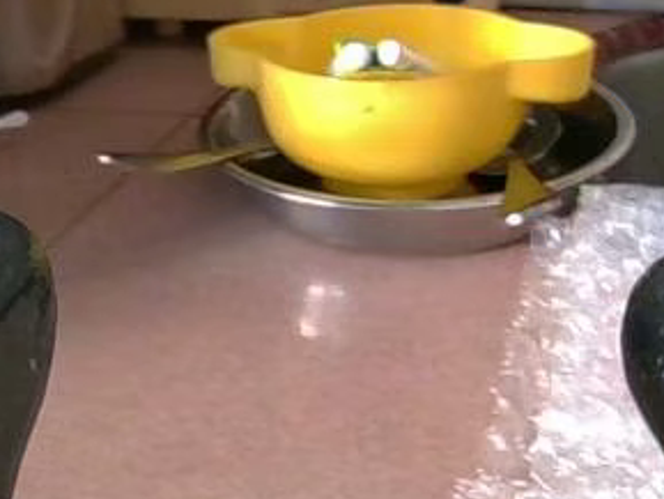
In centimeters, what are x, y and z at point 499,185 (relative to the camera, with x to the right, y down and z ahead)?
(6.2, -2.4, 35.0)

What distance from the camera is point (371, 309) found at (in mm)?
299

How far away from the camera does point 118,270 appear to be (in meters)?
0.327

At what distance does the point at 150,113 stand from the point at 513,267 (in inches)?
8.89

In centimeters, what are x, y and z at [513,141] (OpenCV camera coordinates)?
(7.1, -4.3, 36.8)

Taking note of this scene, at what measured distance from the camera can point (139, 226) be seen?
35.6 cm

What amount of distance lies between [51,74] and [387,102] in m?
0.227

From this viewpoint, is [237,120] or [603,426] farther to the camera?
[237,120]

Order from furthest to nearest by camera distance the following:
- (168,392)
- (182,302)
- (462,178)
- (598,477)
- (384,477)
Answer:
(462,178), (182,302), (168,392), (384,477), (598,477)

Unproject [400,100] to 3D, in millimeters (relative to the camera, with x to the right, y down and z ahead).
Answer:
(23, -51, 314)

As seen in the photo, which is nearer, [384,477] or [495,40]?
[384,477]

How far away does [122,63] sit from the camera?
0.531 m

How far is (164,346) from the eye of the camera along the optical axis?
0.938 ft

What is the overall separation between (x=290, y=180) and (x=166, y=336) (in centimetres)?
8.9

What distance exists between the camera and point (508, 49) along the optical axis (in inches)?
14.49

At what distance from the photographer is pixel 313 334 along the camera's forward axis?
28.7 centimetres

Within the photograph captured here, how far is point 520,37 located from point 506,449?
20.0 centimetres

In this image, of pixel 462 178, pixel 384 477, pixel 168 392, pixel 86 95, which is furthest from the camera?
pixel 86 95

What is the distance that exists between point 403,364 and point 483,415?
3.2cm

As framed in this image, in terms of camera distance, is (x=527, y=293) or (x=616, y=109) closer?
(x=527, y=293)

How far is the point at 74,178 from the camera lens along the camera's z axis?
0.398m

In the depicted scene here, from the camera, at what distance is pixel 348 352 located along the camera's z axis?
0.913ft

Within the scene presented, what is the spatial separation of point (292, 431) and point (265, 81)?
0.475 ft
